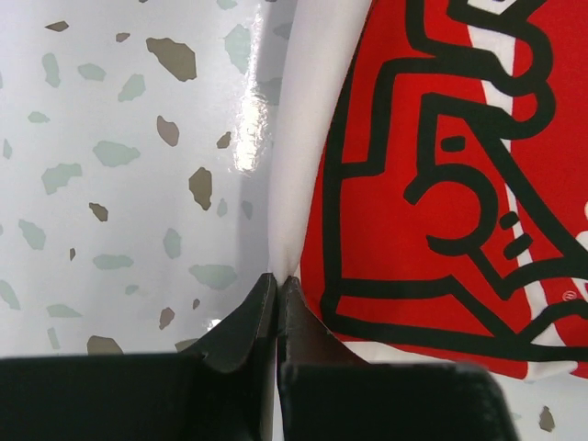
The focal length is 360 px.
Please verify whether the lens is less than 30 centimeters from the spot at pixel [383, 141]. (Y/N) Y.
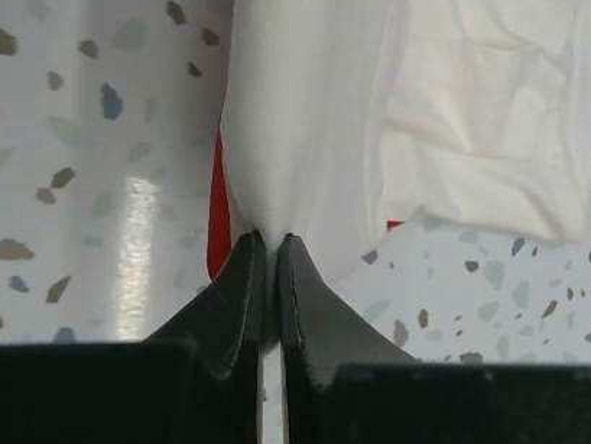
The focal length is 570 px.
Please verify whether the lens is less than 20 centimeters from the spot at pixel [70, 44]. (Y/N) N.
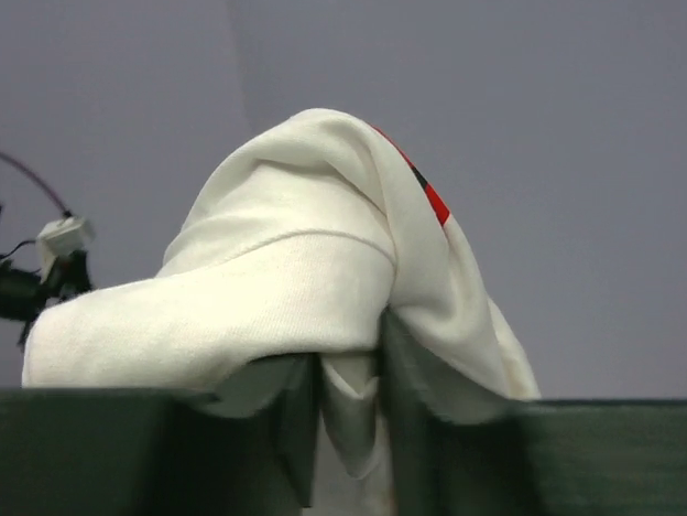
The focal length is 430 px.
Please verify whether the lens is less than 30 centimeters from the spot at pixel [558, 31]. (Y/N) N.
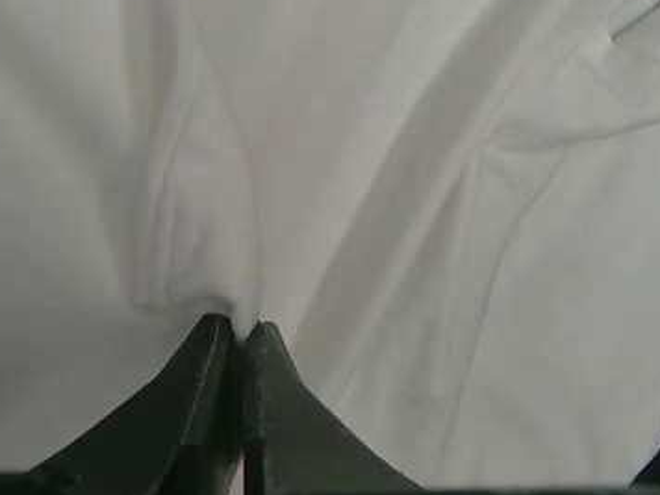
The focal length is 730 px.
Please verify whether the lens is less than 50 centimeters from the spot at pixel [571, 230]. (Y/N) Y.
